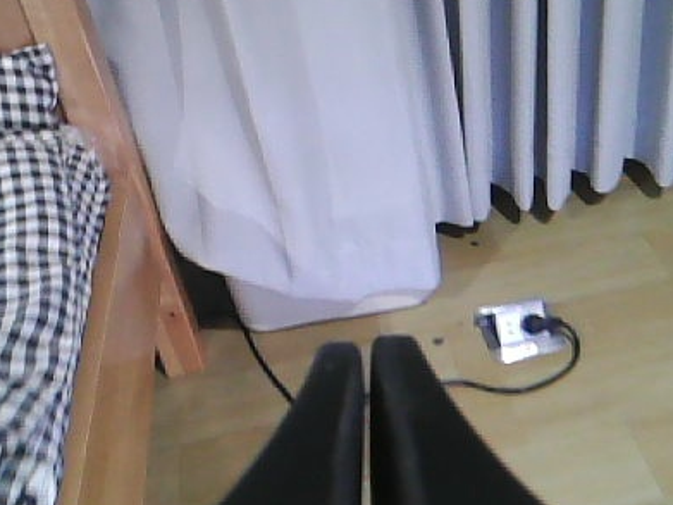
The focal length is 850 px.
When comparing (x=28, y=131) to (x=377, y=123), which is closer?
(x=28, y=131)

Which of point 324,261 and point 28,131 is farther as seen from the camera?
point 324,261

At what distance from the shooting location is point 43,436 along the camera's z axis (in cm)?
69.6

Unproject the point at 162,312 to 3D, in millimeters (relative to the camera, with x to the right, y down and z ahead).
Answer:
(-265, 91, 1325)

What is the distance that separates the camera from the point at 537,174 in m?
1.580

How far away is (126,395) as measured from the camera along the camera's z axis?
957mm

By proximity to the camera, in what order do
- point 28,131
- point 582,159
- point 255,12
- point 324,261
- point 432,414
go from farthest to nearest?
point 582,159 → point 324,261 → point 255,12 → point 28,131 → point 432,414

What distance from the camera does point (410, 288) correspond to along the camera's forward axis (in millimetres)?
1416

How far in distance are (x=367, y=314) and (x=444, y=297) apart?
0.138 metres

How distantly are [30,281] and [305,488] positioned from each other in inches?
31.13

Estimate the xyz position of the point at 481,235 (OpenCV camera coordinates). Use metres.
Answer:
(0.273, -0.032, 1.597)

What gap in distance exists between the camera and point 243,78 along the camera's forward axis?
1139 mm

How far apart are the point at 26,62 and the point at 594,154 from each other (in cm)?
98.1

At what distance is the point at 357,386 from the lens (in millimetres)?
103

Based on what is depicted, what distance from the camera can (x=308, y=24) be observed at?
116.8 centimetres

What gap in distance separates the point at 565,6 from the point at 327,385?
1327 millimetres

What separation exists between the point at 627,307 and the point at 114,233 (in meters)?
0.834

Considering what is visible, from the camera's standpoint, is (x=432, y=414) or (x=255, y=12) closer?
(x=432, y=414)

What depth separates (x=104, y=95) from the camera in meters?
1.099

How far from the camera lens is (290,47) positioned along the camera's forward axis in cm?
117.2

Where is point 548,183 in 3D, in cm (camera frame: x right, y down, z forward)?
(38.4, -12.4, 152.8)

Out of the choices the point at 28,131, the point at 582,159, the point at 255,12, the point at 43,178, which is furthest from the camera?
the point at 582,159

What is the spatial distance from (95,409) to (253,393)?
1.812ft
